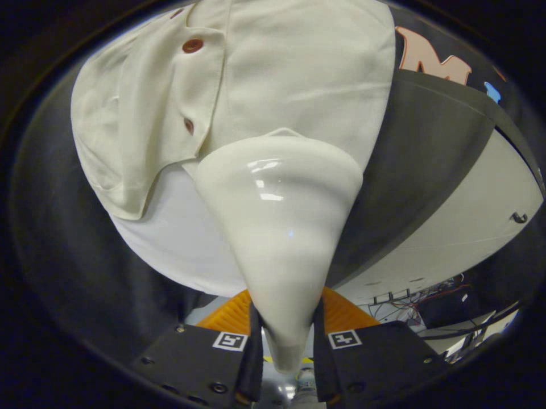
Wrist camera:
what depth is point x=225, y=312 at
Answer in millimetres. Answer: Estimated at 93 millimetres.
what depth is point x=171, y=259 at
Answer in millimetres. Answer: Estimated at 281 millimetres.
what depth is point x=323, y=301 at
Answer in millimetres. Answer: Estimated at 103 millimetres.
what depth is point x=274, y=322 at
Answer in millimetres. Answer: Estimated at 91 millimetres.
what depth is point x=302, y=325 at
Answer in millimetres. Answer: Estimated at 91 millimetres.
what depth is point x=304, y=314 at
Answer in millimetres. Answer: Estimated at 92 millimetres.
